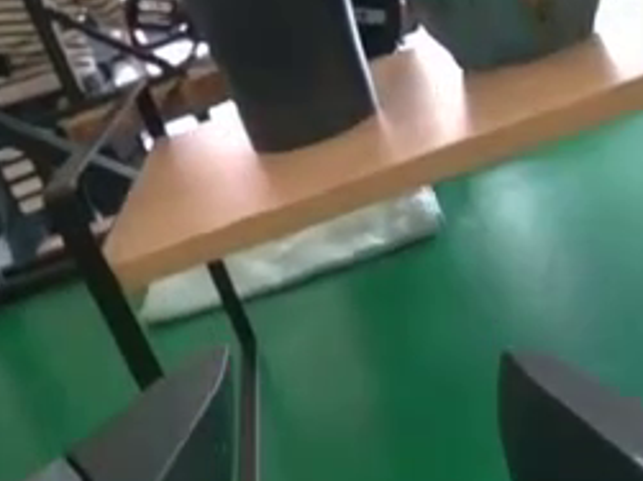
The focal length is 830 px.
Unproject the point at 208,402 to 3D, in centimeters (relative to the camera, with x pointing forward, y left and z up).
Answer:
(8.5, 1.2, -1.7)

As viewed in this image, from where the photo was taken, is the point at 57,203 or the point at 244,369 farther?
the point at 244,369

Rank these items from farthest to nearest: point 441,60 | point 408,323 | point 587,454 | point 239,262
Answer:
point 239,262
point 408,323
point 441,60
point 587,454

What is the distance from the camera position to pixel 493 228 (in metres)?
0.57

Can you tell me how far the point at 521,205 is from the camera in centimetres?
58.8

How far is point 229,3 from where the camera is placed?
1.113 ft

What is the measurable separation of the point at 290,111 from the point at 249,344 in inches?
8.51

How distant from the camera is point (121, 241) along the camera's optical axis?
1.047 ft

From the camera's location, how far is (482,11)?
343mm

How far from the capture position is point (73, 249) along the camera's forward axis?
302 mm

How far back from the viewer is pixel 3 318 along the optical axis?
0.75 m

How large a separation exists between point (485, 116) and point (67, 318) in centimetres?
48.7

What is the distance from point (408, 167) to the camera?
0.29 m

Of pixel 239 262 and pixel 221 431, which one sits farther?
pixel 239 262

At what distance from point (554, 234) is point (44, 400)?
0.36 metres

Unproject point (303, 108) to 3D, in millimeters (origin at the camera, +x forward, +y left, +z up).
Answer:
(354, 8, 56)

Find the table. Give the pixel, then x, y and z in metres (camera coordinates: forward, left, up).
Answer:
[493, 111], at (0.306, -0.063, 0.047)

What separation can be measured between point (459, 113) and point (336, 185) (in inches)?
2.40
